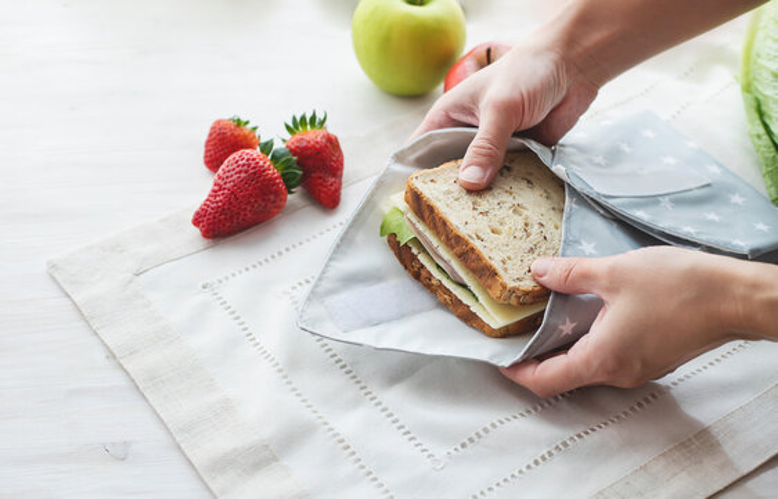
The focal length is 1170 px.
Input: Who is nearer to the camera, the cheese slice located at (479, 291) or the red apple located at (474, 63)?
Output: The cheese slice.
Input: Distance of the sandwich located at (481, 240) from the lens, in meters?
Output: 0.670 m.
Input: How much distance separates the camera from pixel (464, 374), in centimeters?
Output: 66.3 cm.
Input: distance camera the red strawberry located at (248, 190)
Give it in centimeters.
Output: 72.2 cm.
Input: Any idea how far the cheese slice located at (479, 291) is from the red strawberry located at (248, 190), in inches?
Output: 6.4 in.
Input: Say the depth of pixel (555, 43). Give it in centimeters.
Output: 74.2 cm.
